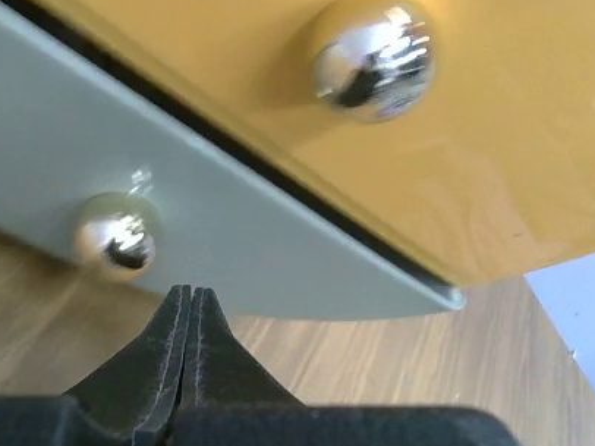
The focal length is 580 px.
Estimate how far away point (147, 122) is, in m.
0.121
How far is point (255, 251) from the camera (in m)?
0.157
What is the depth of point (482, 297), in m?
0.447
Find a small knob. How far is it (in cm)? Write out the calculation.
Pixel: (371, 38)
Endpoints: (314, 55), (433, 55)
Span in the image = 433 - 314 = 119 px
True span ≈ 2.0 cm
Distance = focal length * true span / span in the image = 580 * 2.0 / 119 = 9.7 cm
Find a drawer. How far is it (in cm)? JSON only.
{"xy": [534, 159], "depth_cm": 12.5}
